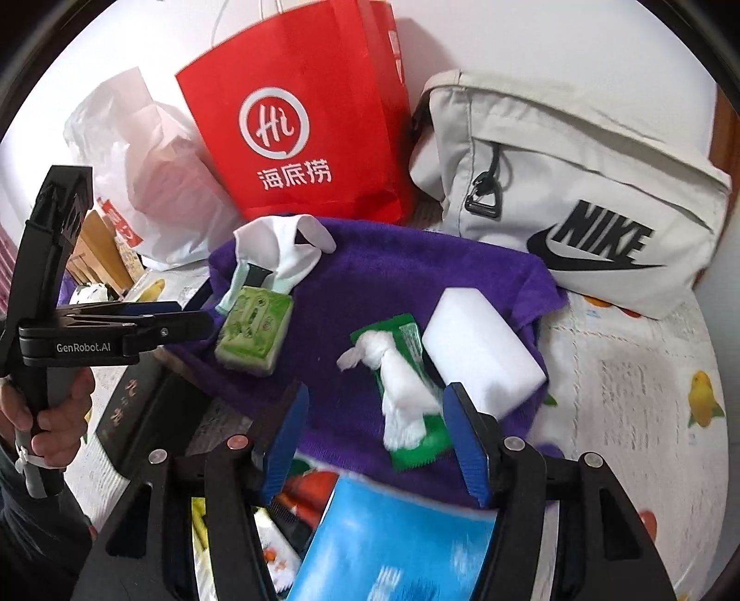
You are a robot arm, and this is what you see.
| range to the spot at pixel 473,286 | 24.7cm |
| the spot at pixel 304,441 observed depth | 16.2cm |
| camera-to-spot at pixel 410,460 distance | 15.9cm |
| spatial distance the spot at pixel 304,441 to the spot at pixel 456,435 | 10.6cm |
| measured depth of the spot at pixel 144,248 | 31.2cm |
| farther from camera (the spot at pixel 456,435 vs the spot at pixel 253,103) | the spot at pixel 253,103 |
| the spot at pixel 250,271 z-depth | 27.6cm |
| the spot at pixel 410,460 / the spot at pixel 250,271 distance | 23.5cm |
